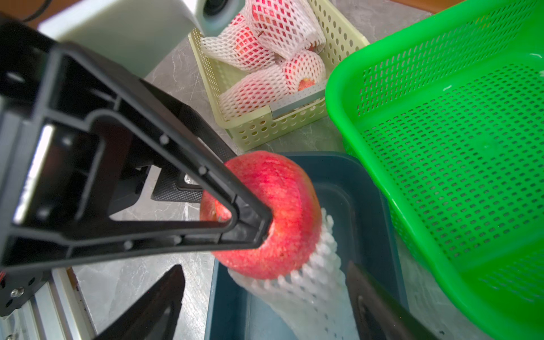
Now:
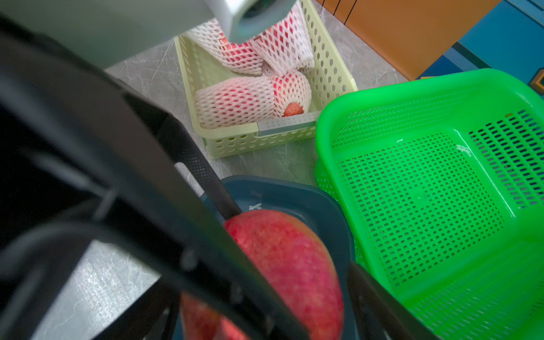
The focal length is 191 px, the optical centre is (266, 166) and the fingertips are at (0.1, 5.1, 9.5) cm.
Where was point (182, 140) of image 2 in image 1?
[194, 119]
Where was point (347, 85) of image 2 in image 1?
[359, 45]
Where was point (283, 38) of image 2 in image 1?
[282, 24]
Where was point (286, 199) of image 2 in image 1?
[313, 172]
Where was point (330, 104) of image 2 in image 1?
[338, 67]
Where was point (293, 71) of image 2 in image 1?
[302, 51]
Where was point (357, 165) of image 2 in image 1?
[393, 127]
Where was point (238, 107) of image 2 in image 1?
[254, 98]
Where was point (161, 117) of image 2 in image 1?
[178, 105]
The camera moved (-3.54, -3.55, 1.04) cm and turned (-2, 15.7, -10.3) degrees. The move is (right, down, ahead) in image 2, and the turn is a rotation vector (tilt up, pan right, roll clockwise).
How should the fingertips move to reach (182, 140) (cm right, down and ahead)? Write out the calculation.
In image 1: (194, 119)
Lens distortion: small
Without the rotation = (194, 119) rotated by (2, -15.7, 10.3) degrees = (137, 85)
Parallax in y = 85 − 140 = -55 px
Pixels from centre = 85 − 166 = -81 px
Depth = (focal length × move down − pixels from centre × move ahead) ÷ parallax = (191 × (-3.55) − (-81) × 1.04) ÷ (-55) = (-678.05 − (-84.24)) ÷ (-55) = -593.81 ÷ (-55) = 10.8 cm
Right of the camera = (x − centre x) × depth ÷ focal length = (182 − 266) × 10.8 ÷ 191 = -4.7 cm
Down from the camera = (y − centre y) × depth ÷ focal length = (140 − 166) × 10.8 ÷ 191 = -1.5 cm
Offset = (right, down, depth) − fingertips = (-4.7, -1.5, 10.8) − (0.1, 5.1, 9.5) = (-4.8, -6.6, 1.3) cm
Is that point where the fingertips would close? no
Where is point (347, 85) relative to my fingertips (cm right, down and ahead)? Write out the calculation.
In image 1: (359, 45)
Lens distortion: small
Without the rotation = (359, 45) rotated by (2, -15.7, 10.3) degrees = (320, 61)
Parallax in x = 320 − 347 = -27 px
Pixels from centre = 320 − 266 = 54 px
Depth = (focal length × move right − pixels from centre × move ahead) ÷ parallax = (191 × (-3.54) − 54 × 1.04) ÷ (-27) = (-676.14 − 56.16) ÷ (-27) = -732.3 ÷ (-27) = 27.1 cm
Right of the camera ≈ 11.5 cm
Down from the camera ≈ -10.7 cm
Offset = (right, down, depth) − fingertips = (11.5, -10.7, 27.1) − (0.1, 5.1, 9.5) = (11.4, -15.8, 17.6) cm
Is that point where the fingertips would close? no
